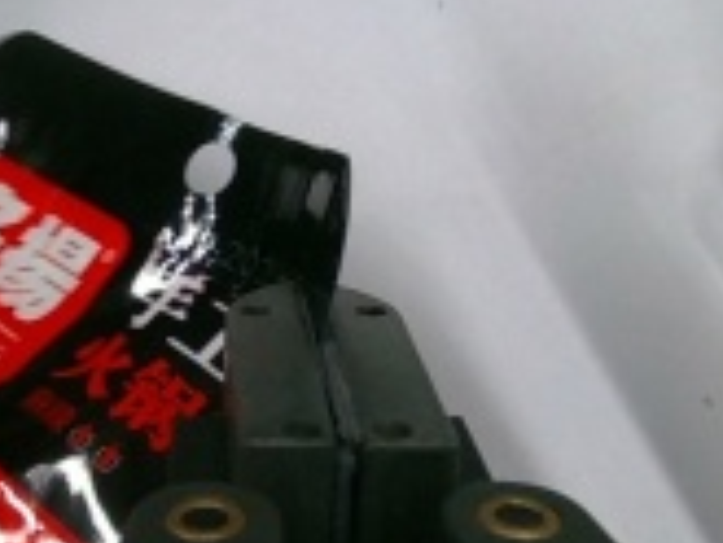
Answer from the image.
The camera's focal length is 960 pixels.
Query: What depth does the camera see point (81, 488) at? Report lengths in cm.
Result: Approximately 12.2 cm.
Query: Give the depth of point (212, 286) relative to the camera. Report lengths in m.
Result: Approximately 0.128 m.
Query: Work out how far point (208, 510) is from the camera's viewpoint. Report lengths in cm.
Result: Approximately 7.0 cm.
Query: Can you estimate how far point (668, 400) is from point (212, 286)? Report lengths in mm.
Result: Approximately 71 mm.
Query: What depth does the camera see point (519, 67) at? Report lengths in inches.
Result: Approximately 7.3 in.
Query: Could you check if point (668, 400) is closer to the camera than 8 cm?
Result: Nope.
